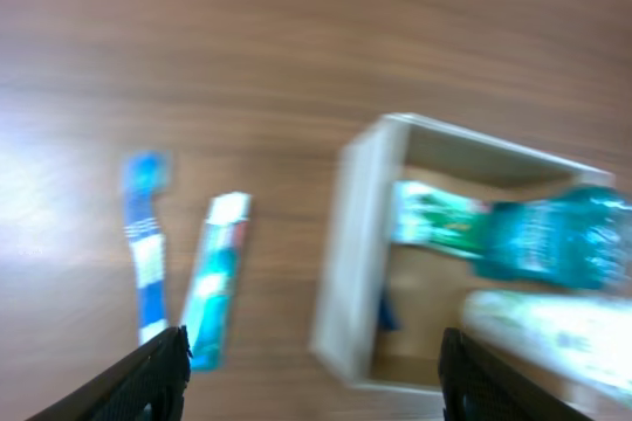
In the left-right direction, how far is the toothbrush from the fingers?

left: 14.0 centimetres

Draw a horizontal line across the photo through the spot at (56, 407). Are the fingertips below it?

no

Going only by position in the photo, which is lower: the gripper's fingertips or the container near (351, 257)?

the gripper's fingertips

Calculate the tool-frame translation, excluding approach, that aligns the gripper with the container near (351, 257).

right: 2.6 centimetres / down: 7.9 centimetres

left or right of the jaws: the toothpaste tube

left

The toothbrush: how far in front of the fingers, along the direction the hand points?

19.6 centimetres

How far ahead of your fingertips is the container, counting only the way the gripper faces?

16.2 centimetres

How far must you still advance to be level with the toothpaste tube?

18.7 centimetres

